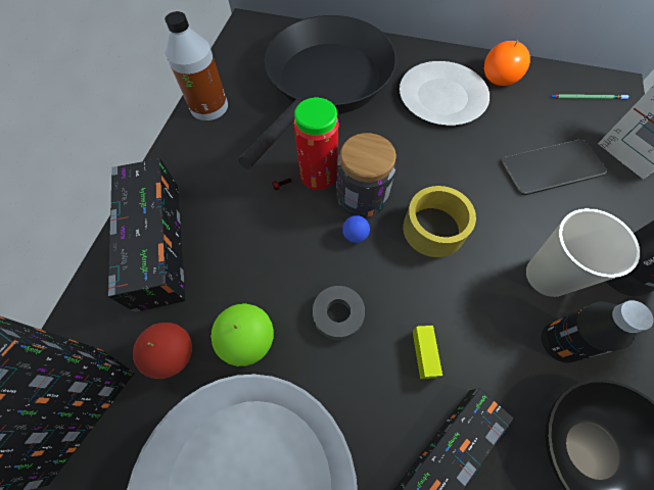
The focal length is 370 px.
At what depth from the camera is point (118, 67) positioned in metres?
2.051

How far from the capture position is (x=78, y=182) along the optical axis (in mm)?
1716

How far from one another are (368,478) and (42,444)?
35.0 cm

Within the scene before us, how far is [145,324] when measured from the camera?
1.662 feet

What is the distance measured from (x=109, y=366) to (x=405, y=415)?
0.352m

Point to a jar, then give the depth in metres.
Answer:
(317, 142), 0.493 metres

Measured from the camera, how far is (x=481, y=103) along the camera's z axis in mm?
663

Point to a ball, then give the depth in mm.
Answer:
[356,229], 525 mm

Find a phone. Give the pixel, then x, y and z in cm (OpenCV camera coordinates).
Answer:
(553,166), at (37.0, -12.8, 60.6)

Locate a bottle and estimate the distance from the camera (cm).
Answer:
(194, 68), 57.4 cm

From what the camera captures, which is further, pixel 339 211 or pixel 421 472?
pixel 339 211

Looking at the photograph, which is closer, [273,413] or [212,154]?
[273,413]

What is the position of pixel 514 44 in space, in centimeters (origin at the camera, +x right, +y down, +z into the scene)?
(32.7, -35.0, 64.6)

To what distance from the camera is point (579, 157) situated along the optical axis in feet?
2.012

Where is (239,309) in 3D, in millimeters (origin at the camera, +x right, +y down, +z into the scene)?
(-106, 79, 449)

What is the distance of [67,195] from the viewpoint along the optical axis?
1.684 meters

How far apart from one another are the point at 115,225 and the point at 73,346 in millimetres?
164

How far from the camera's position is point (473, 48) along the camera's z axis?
2.447 ft

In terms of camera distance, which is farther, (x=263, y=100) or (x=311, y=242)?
(x=263, y=100)

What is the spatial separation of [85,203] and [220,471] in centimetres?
162.9

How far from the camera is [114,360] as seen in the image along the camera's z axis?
0.473 m
